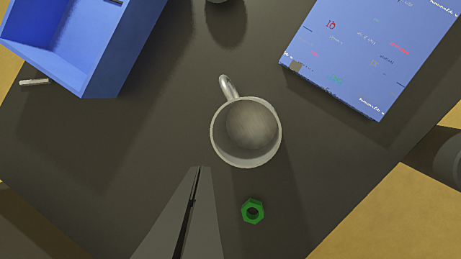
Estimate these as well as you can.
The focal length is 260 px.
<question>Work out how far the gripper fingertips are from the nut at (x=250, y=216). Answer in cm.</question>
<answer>28.5 centimeters.</answer>
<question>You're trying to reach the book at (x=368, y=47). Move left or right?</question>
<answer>Right.</answer>
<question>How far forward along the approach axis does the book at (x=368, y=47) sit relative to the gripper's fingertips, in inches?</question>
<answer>8.8 inches.</answer>
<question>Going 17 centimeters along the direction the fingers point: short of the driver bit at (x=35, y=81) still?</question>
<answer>Yes.</answer>
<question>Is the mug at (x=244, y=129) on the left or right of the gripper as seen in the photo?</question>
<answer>Right.</answer>
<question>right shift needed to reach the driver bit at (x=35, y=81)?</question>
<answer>No.</answer>
